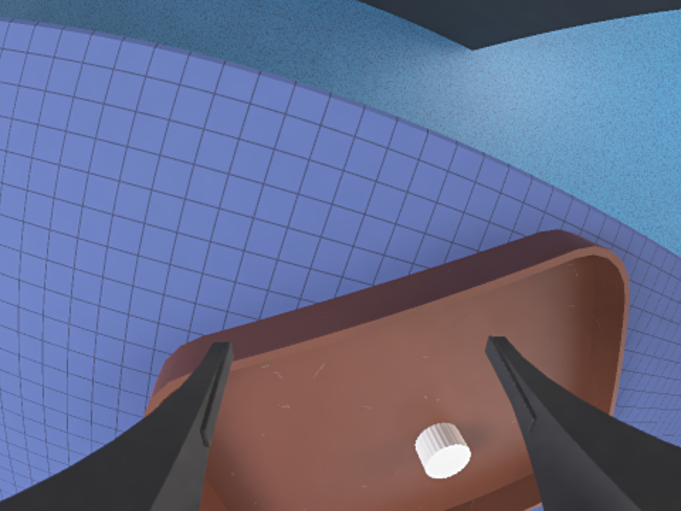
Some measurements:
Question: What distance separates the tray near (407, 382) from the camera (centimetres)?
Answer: It's roughly 18.6 centimetres from the lens.

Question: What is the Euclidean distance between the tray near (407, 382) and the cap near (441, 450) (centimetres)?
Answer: 3.9 centimetres or so.

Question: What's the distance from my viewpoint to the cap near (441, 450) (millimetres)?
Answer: 182 millimetres, roughly.

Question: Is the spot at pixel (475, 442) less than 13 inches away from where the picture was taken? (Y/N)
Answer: Y

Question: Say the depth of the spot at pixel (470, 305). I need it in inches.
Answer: About 7.0 inches.

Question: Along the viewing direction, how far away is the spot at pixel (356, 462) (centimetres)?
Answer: Close to 19.8 centimetres.

